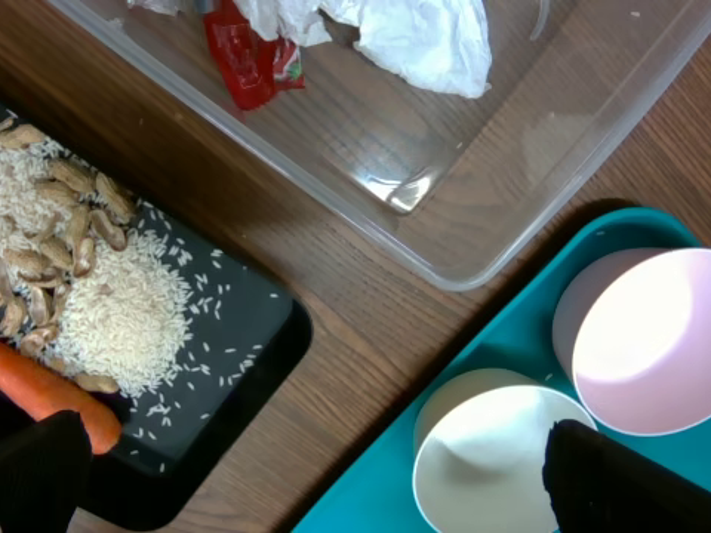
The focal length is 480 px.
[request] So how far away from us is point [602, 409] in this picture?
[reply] 315 millimeters
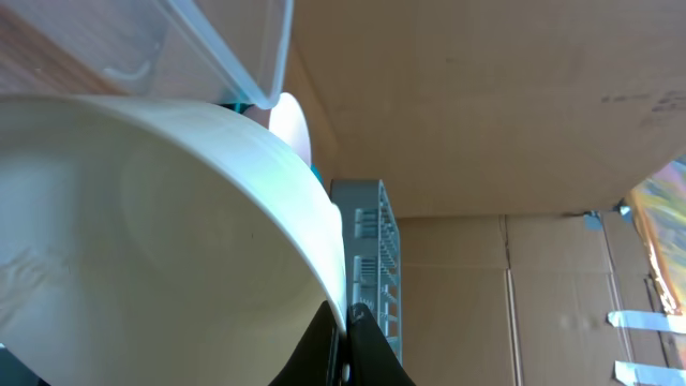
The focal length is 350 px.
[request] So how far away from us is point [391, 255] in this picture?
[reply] 1026 millimeters
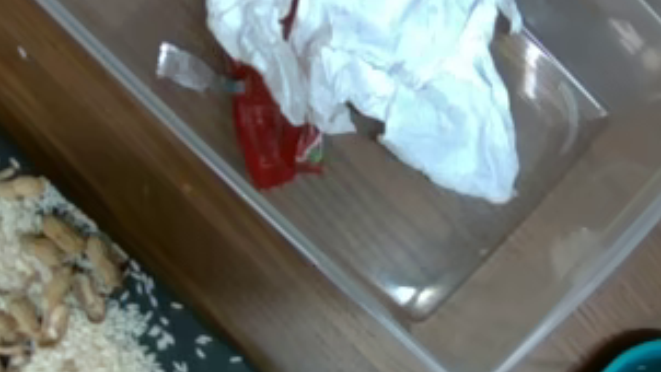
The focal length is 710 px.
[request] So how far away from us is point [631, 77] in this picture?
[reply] 355 millimeters
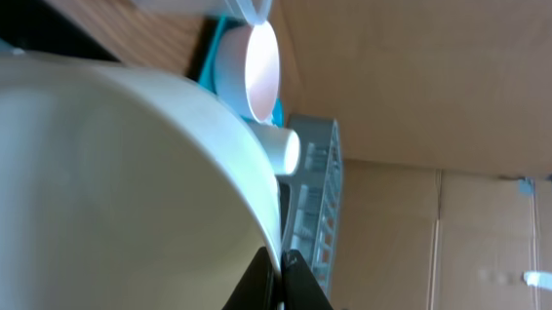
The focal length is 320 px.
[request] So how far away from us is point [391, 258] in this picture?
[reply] 1133 millimeters
